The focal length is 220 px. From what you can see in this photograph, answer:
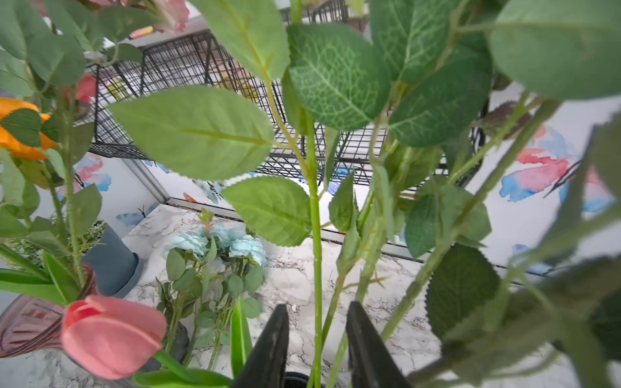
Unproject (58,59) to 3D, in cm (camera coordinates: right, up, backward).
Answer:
(-20.9, 10.2, -17.8)

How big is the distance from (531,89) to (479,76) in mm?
24

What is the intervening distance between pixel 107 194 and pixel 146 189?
99 mm

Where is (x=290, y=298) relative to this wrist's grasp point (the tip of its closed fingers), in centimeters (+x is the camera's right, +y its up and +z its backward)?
(-4.1, -13.8, -32.0)

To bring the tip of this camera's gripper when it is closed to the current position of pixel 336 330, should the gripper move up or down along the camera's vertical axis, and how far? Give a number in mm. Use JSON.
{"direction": "down", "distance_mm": 164}

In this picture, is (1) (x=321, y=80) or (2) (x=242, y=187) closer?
(1) (x=321, y=80)

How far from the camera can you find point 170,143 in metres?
0.074

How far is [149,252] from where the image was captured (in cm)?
58.1

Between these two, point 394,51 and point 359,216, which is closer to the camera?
point 394,51

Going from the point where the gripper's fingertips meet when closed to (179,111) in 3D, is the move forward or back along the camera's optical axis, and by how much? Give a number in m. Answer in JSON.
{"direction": "back", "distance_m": 0.022}

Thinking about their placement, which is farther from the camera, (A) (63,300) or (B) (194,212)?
(B) (194,212)

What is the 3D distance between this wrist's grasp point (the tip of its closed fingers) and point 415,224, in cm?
6.5

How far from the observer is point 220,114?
0.270 ft

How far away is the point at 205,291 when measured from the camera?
452 mm

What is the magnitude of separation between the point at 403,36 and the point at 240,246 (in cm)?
43.0

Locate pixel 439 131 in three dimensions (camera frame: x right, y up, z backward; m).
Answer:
(0.053, 0.024, -0.090)

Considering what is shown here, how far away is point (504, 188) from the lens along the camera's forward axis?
0.303 m

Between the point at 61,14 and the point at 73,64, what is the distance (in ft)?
0.119

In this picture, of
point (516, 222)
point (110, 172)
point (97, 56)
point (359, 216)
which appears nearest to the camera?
point (359, 216)

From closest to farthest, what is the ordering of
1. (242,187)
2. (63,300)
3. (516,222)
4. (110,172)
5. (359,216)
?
(242,187), (359,216), (63,300), (516,222), (110,172)

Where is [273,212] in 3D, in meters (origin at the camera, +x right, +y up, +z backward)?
(-0.020, -0.010, -0.116)

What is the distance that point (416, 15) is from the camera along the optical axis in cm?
7.3

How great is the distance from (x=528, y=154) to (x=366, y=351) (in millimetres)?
331

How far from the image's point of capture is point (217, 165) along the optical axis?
86 mm

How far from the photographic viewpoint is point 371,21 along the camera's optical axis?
0.078 meters

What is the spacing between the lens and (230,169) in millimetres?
89
